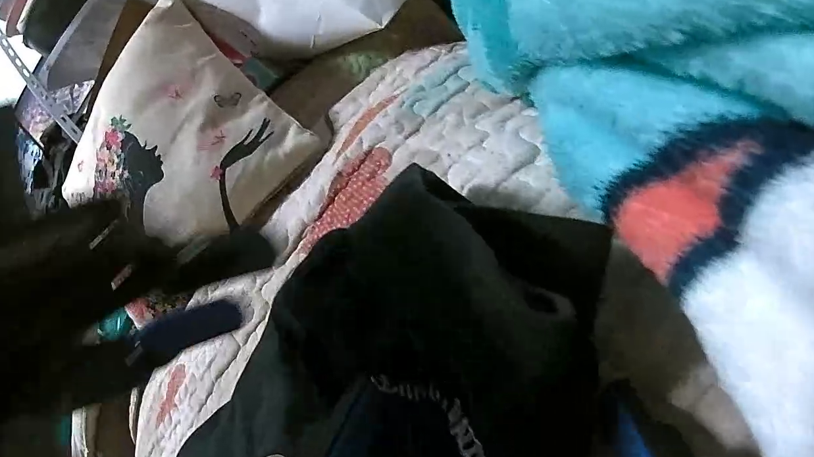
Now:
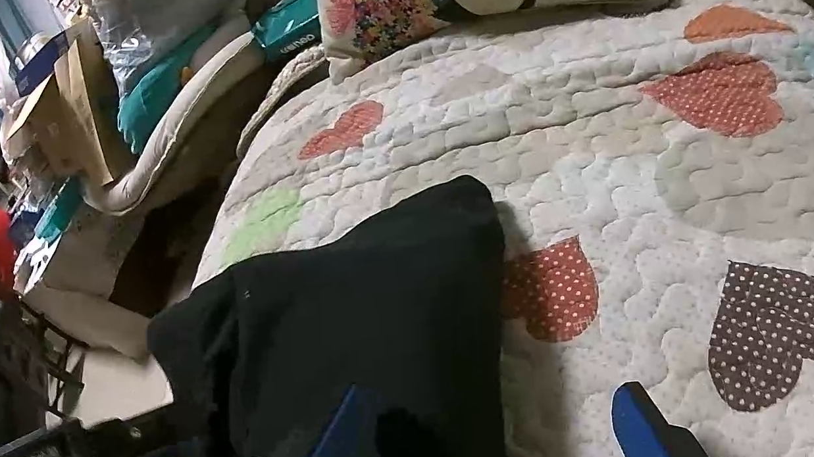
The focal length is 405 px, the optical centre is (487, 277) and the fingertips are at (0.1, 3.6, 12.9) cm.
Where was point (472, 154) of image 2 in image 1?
[232, 368]
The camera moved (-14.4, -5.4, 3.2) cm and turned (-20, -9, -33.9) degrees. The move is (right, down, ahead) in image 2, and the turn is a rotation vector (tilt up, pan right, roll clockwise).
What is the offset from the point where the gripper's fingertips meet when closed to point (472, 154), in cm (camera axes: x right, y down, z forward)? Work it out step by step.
Match in image 1: (232, 368)
Lens distortion: too large to triangulate
Estimated depth ≈ 27.4 cm
Right of the camera ≈ -1.0 cm
Down from the camera ≈ -8.6 cm
Offset = (right, down, depth) - fingertips = (-1.0, -8.6, 27.4) - (0.1, 3.6, 12.9) = (-1.1, -12.2, 14.5) cm
Between the fingers? no
